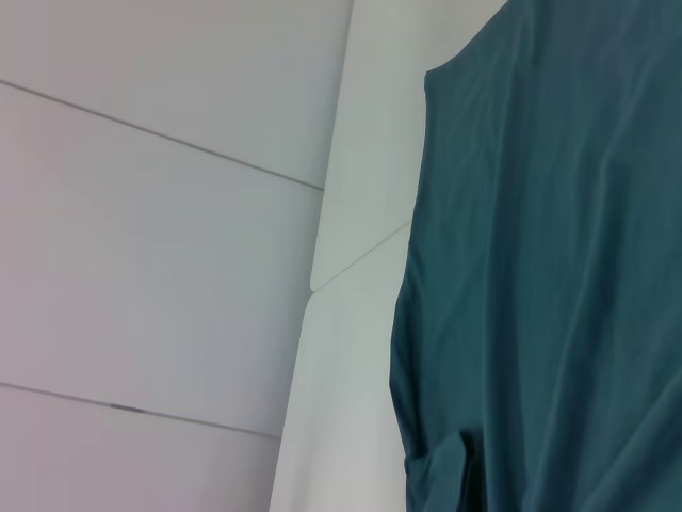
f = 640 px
Prompt: What distance separates the surface at <638, 483> from the camera?
(A) 915 mm
(B) 642 mm
(C) 316 mm
(D) 451 mm
Response: (C)

Prompt: From where this photo was taken, how far away is the surface at <275, 333>?
(A) 987 mm
(B) 496 mm
(C) 1961 mm
(D) 250 mm
Response: (A)

Prompt: Which is closer: the surface at <428, 306>, the surface at <259, 91>?
(A) the surface at <428, 306>
(B) the surface at <259, 91>
Response: (A)

Prompt: Distance from the surface at <134, 88> to the surface at <391, 164>?
(A) 257 mm
(B) 457 mm
(C) 145 mm
(D) 811 mm
Response: (B)

Prompt: Is the surface at <134, 88> nearer the camera than the surface at <391, 164>, or is it the reverse?
(A) the surface at <134, 88>
(B) the surface at <391, 164>
Response: (B)

